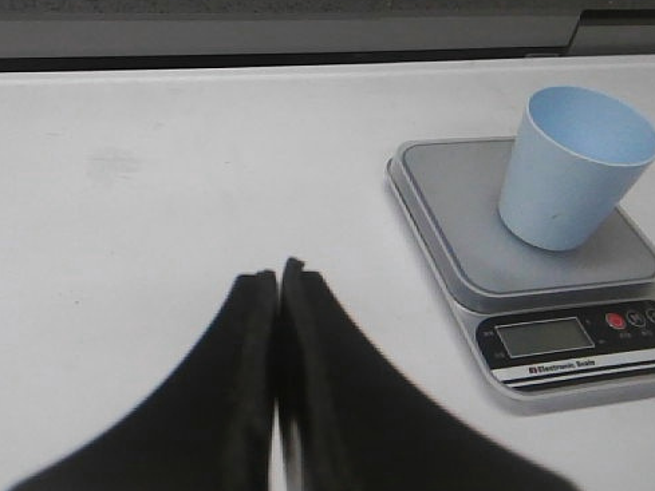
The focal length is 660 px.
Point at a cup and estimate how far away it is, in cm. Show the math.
Location: (560, 201)
Edge pixels: (552, 248), (604, 94)
Size in pixels = √((604 − 552)² + (248 − 94)²) = 163 px
Actual size ≈ 9.9 cm
Depth = focal length × actual size ÷ size in pixels = 660 × 9.9 ÷ 163 = 40.1 cm
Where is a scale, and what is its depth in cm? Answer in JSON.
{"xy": [580, 321], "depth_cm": 39.6}
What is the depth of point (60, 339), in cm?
36.8
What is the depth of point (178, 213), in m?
0.451
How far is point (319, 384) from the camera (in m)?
0.076
